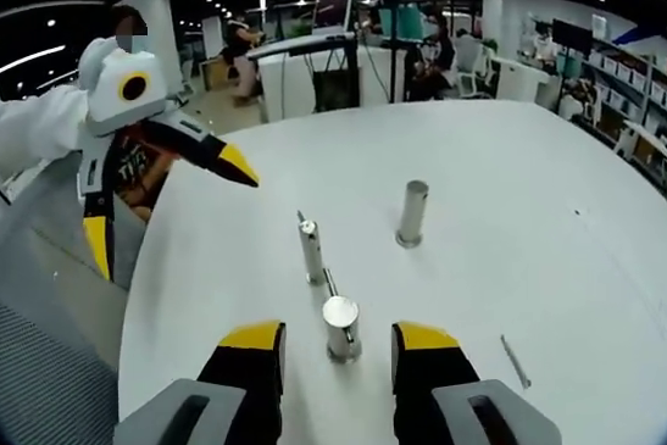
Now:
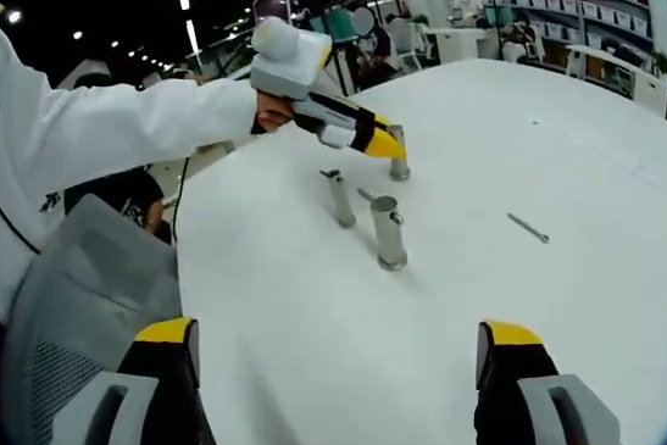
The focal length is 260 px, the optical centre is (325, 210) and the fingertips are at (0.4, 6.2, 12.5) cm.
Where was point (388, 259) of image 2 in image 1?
[336, 352]
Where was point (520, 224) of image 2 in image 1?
[509, 354]
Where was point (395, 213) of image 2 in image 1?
[352, 330]
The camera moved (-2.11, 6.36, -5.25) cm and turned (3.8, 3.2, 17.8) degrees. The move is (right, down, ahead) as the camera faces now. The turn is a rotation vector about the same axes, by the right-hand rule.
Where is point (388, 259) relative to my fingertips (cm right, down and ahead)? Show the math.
In image 1: (336, 352)
Lens distortion: too large to triangulate
Estimated depth: about 20.8 cm
Right of the camera: about 5.2 cm
Down from the camera: about 4.0 cm
From the fingertips = (right, down, depth) - fingertips = (5.2, 4.0, 20.8) - (0.4, 6.2, 12.5) = (4.8, -2.2, 8.3) cm
Would closing now pinch that exact spot? no
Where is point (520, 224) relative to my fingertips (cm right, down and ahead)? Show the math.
In image 1: (509, 354)
Lens distortion: too large to triangulate
Estimated depth: about 19.9 cm
Right of the camera: about 18.9 cm
Down from the camera: about 1.3 cm
From the fingertips = (right, down, depth) - fingertips = (18.9, 1.3, 19.9) - (0.4, 6.2, 12.5) = (18.5, -4.9, 7.4) cm
Would closing now pinch that exact spot? no
